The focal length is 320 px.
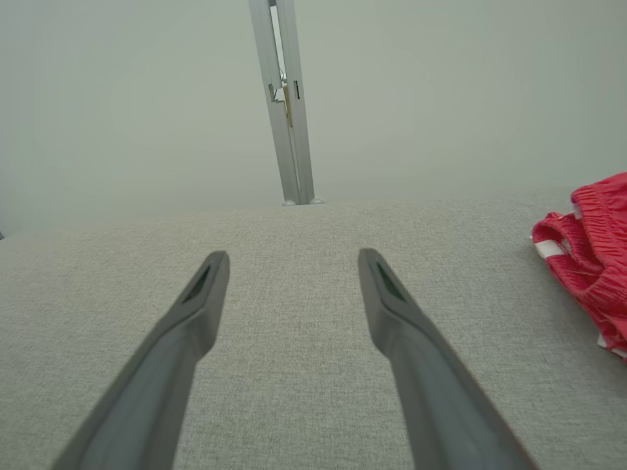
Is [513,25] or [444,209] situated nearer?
[444,209]

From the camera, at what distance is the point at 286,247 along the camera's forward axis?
1.166 ft

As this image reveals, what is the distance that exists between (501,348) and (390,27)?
22.67 inches

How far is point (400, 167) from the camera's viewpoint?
719mm

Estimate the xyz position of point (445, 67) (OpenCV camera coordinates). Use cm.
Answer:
(24.3, -31.0, 61.3)

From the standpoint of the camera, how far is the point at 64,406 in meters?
0.213

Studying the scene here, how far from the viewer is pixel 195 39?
24.24 inches

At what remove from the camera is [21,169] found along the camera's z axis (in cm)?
80.5

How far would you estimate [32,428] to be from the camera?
0.201 m

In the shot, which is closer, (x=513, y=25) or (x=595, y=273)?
(x=595, y=273)

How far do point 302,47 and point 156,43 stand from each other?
0.303 metres

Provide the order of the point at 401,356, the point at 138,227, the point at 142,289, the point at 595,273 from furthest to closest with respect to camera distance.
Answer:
the point at 138,227, the point at 142,289, the point at 595,273, the point at 401,356

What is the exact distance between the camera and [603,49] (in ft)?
1.884

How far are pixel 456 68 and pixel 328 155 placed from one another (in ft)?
0.935

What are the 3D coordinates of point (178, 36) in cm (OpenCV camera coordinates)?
(-27.0, -40.1, 61.3)

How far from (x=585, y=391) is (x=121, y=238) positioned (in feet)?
1.615

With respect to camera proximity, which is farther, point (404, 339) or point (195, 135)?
point (195, 135)

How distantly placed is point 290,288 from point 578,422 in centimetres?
20.7

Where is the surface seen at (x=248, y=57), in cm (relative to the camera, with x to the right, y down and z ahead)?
(-12.9, -35.6, 62.7)

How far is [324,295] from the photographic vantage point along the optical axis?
28.3 cm

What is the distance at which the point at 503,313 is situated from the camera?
0.254 metres

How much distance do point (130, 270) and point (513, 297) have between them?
37.2 centimetres

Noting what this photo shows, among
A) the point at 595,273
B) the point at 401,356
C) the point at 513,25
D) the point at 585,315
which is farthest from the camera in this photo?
the point at 513,25
